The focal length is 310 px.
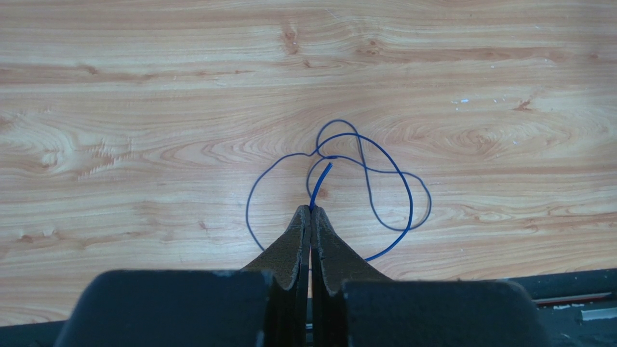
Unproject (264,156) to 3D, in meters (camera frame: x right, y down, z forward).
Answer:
(-0.052, -0.021, 0.339)

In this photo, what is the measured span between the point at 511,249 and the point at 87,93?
1.651 feet

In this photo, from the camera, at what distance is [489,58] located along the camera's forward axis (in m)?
0.363

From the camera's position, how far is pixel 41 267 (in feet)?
1.044

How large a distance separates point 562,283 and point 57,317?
22.57 inches

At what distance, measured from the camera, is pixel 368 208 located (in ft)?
1.151

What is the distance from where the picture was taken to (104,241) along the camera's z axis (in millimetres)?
324

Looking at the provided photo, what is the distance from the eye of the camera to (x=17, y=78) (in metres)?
0.315

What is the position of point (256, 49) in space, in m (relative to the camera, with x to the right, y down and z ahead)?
(-0.061, -0.138, 0.337)

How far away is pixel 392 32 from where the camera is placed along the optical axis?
0.352 meters

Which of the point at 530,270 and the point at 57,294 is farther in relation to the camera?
the point at 530,270

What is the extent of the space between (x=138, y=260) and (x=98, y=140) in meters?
0.133

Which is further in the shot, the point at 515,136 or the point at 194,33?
the point at 515,136

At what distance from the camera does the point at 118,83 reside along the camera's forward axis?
0.324 m

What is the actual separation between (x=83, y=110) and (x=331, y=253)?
0.348 metres

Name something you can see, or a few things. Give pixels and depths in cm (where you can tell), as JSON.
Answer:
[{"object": "wooden table", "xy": [145, 108], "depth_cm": 32.7}, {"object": "thin blue cable", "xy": [329, 156]}]

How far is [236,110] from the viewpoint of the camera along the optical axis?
0.336 m

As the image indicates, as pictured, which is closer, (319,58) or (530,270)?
(319,58)
